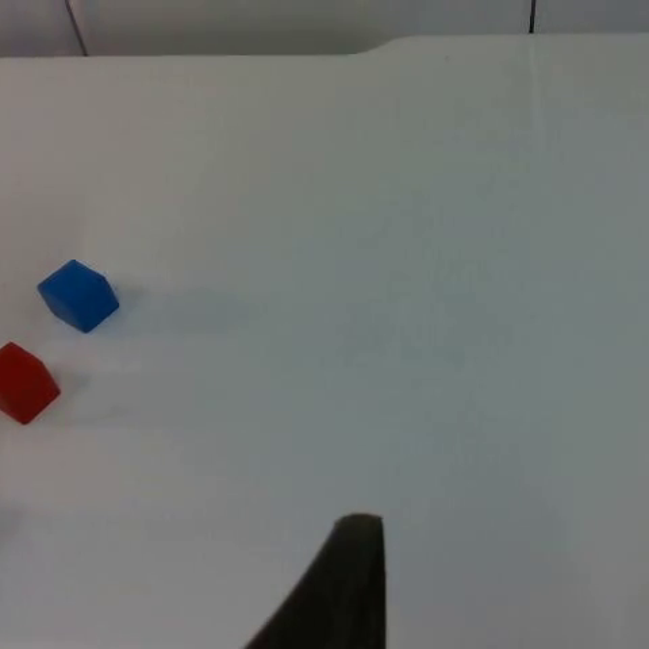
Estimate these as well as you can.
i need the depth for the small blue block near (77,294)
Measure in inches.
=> Somewhere near 19.7 inches.
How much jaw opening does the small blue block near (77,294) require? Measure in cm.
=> About 3.9 centimeters, judging by the image.
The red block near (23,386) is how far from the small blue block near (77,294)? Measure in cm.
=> Close to 6.7 centimeters.
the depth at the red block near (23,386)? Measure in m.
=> I'd estimate 0.462 meters.
